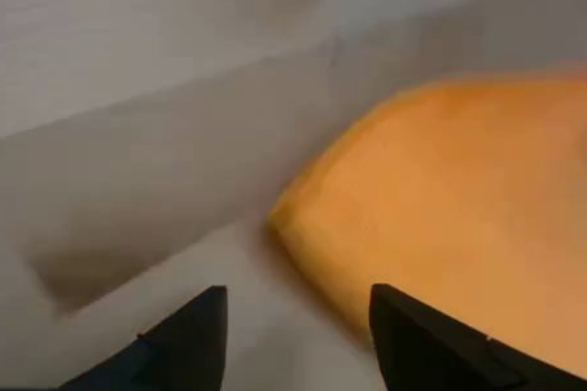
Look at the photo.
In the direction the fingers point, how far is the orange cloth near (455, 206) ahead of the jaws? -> 6.3 centimeters
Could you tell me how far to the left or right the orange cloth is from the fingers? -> 6.8 centimeters right
